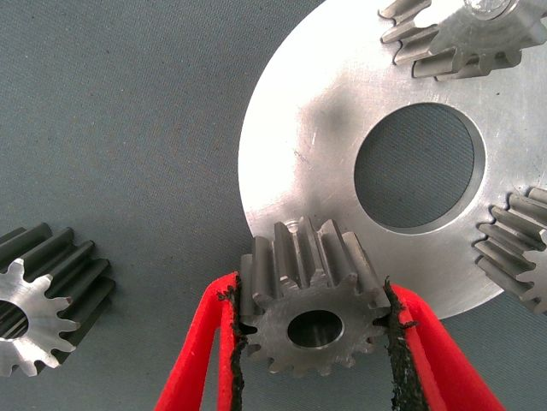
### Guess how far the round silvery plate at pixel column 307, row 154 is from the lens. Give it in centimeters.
12.6 centimeters

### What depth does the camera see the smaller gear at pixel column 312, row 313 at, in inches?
3.7 inches

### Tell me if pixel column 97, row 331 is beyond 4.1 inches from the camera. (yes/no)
yes

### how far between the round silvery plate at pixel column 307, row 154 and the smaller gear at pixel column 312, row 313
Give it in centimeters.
5.9 centimeters

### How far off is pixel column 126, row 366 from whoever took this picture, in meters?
0.161 meters

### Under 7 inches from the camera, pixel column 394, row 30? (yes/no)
yes

